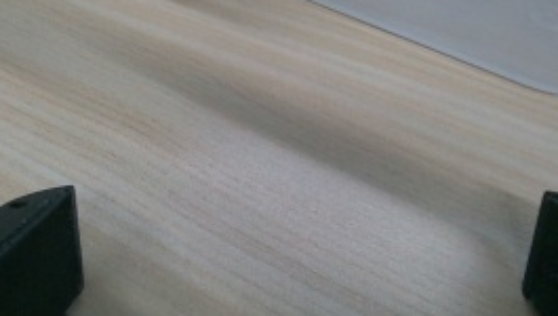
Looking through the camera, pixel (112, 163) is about 10.9 cm away.
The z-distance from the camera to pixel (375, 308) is 9.7 cm.
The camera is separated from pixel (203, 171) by 10.9 cm.
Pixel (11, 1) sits 13.2 cm from the camera.
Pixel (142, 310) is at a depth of 9.4 cm.
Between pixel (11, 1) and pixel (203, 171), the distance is 8.2 cm.
